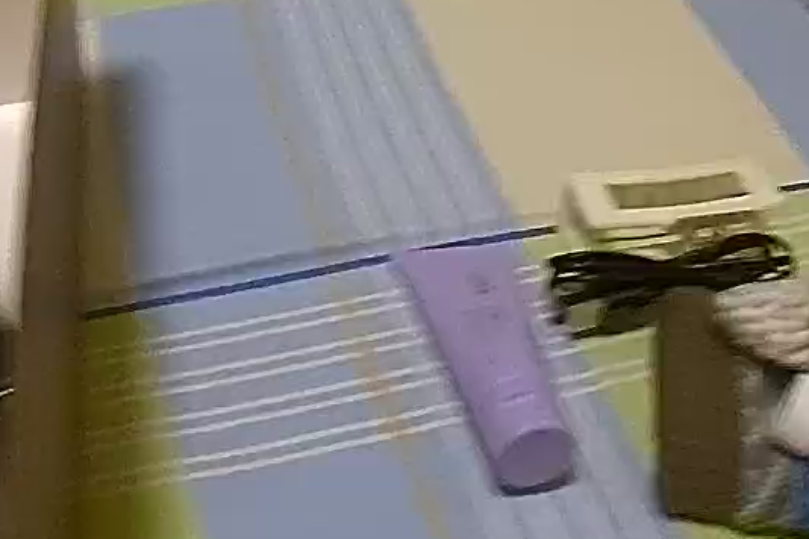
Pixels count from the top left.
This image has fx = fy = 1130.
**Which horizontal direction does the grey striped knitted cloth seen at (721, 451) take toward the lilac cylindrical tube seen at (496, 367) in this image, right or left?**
Left.

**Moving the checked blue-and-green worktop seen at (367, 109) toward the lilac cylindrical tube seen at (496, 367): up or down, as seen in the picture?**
Down.

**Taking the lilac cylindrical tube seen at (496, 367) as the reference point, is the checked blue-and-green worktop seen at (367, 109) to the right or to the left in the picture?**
Left.

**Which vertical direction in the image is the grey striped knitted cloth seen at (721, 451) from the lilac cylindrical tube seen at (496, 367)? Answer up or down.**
Down.

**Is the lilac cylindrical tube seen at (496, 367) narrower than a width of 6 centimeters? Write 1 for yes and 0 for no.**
1

